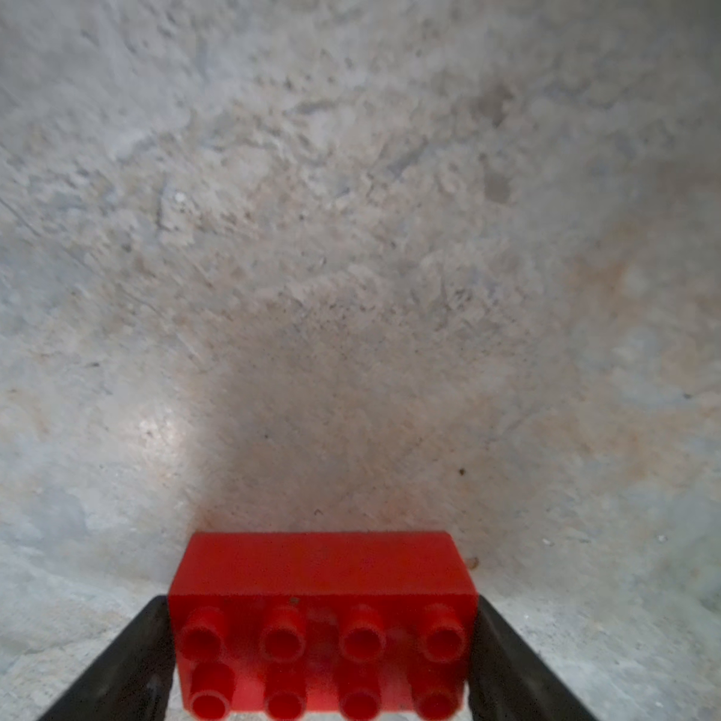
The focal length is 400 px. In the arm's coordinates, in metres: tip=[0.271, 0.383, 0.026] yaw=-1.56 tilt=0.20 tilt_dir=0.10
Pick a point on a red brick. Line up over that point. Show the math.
Red brick: at (318, 623)
Where the gripper would land: (316, 611)
Gap right in the image ≈ 0.000 m
Gap up in the image ≈ 0.007 m, after correcting for the viewing angle (in raw pixels, the point is below the landing spot)
Image right, in the arm's axes = (cos(yaw), sin(yaw)) = (cos(-1.56), sin(-1.56)) = (0.011, -1.000)
Image up, in the arm's axes = (-sin(yaw), cos(yaw)) = (1.000, 0.011)
Move = gap right × image right + gap up × image up = 0.000 × (0.011, -1.000) + 0.007 × (1.000, 0.011) = (0.007, 0.000) m
Goal = tip + move = (0.271, 0.383) + (0.007, 0.000) = (0.278, 0.383) m
Length of the move = √(0.007² + 0.000²) = 0.007 m
Already lined up (within 0.02 m)? 0.007 < 0.02, so yes
